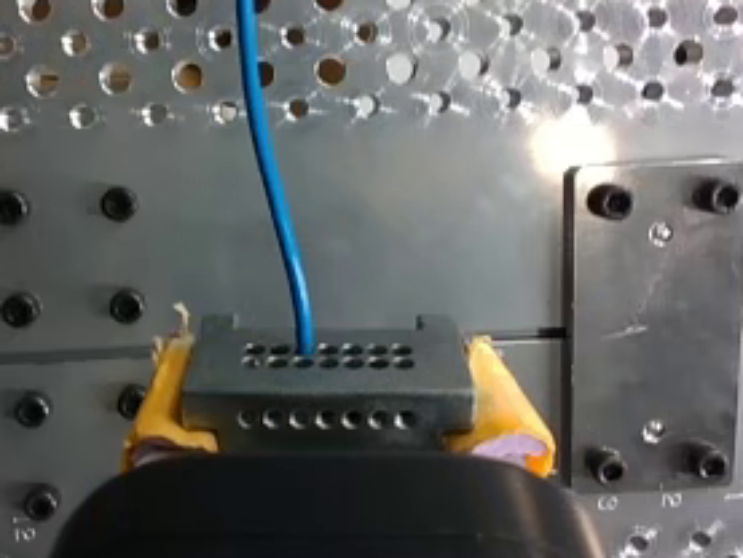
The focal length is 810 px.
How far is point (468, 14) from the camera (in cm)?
22.4
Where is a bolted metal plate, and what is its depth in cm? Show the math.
Position in the image: (655, 258)
Endpoints: (654, 490), (658, 165)
Apparent size = √((658 - 654)² + (490 - 165)²) = 325 px
Actual size ≈ 9.8 cm
Distance = focal length · actual size / apparent size = 810 · 9.8 / 325 = 24.4 cm
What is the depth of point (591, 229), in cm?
23.2
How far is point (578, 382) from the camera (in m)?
0.241
